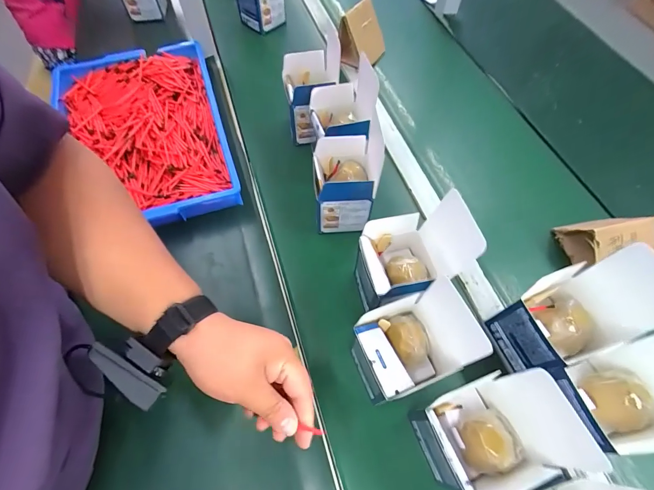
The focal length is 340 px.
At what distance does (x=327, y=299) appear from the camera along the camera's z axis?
0.569m

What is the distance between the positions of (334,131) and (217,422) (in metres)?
0.430

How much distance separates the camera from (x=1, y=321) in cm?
20.6

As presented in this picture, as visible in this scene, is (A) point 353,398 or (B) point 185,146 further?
(B) point 185,146

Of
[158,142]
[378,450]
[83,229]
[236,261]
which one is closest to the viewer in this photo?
[83,229]

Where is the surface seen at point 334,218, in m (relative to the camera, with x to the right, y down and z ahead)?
(0.011, -0.040, 0.512)

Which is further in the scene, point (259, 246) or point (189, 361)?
point (259, 246)

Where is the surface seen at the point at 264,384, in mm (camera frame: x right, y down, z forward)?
(-54, 121, 290)

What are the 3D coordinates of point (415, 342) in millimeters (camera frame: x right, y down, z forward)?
(96, 107, 367)

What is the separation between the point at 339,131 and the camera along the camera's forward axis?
48.9cm

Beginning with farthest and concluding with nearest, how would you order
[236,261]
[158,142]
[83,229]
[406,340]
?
[158,142], [236,261], [406,340], [83,229]

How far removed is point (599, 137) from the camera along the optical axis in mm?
642

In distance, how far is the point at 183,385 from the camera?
0.443 meters

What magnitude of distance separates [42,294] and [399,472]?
16.68 inches

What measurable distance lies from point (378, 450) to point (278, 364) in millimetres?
235

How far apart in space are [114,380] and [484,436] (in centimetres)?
34.5

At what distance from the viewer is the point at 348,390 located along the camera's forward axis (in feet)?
1.570

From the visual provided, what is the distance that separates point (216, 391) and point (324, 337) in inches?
11.32

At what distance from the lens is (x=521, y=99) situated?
0.720 metres

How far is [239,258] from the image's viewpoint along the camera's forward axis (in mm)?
524

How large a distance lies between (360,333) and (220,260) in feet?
0.877

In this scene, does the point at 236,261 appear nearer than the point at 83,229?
No

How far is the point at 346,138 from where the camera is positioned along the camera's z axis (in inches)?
19.20
